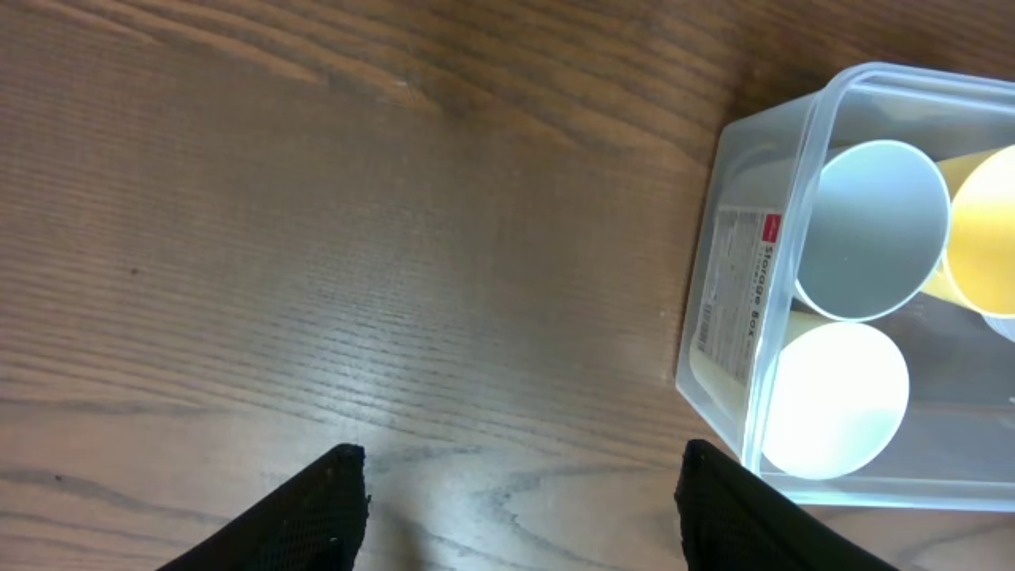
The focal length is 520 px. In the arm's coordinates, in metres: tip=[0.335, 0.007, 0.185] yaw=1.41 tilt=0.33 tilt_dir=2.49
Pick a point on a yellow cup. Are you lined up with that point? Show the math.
Yellow cup: pixel (971, 283)
Where the gripper would land: (454, 288)
Gap right in the picture ≈ 0.231 m
Gap up in the picture ≈ 0.013 m
Picture right, in the arm's axes = (cos(yaw), sin(yaw)) = (cos(1.41), sin(1.41)) = (0.160, 0.987)
Picture up, in the arm's axes = (-sin(yaw), cos(yaw)) = (-0.987, 0.160)
Move = gap right × picture right + gap up × picture up = 0.231 × (0.160, 0.987) + 0.013 × (-0.987, 0.160) = (0.024, 0.230) m
Target = tip + move = (0.335, 0.007) + (0.024, 0.230) = (0.359, 0.237) m
Length of the move = √(0.024² + 0.230²) = 0.231 m
Lined up (within 0.02 m)? 0.231 ≥ 0.02, so no
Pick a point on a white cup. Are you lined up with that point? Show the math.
White cup: pixel (879, 227)
Where the gripper would land: (454, 288)
Gap right in the picture ≈ 0.195 m
Gap up in the picture ≈ 0.038 m
Picture right, in the arm's axes = (cos(yaw), sin(yaw)) = (cos(1.41), sin(1.41)) = (0.160, 0.987)
Picture up, in the arm's axes = (-sin(yaw), cos(yaw)) = (-0.987, 0.160)
Move = gap right × picture right + gap up × picture up = 0.195 × (0.160, 0.987) + 0.038 × (-0.987, 0.160) = (-0.006, 0.199) m
Target = tip + move = (0.335, 0.007) + (-0.006, 0.199) = (0.329, 0.206) m
Length of the move = √((-0.006)² + 0.199²) = 0.199 m
Lined up (within 0.02 m)? 0.199 ≥ 0.02, so no
